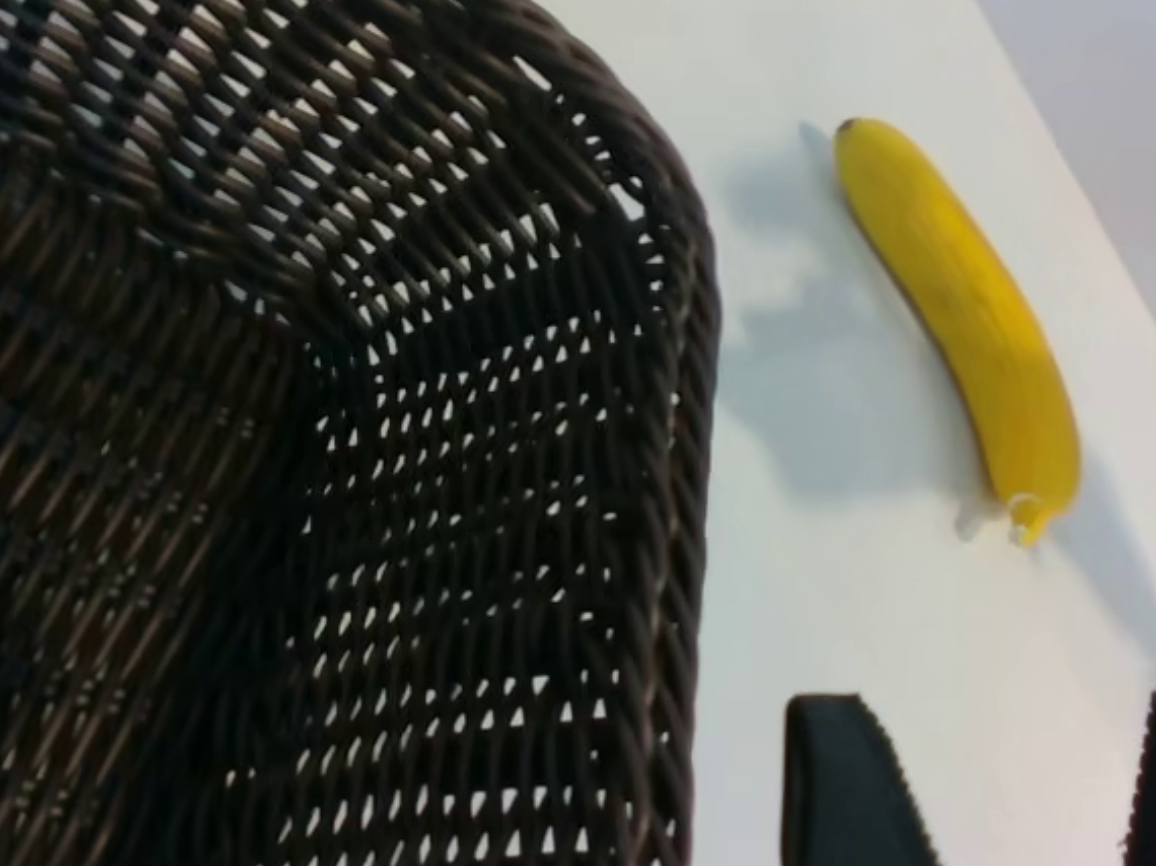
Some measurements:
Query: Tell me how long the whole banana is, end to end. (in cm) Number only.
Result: 17.9
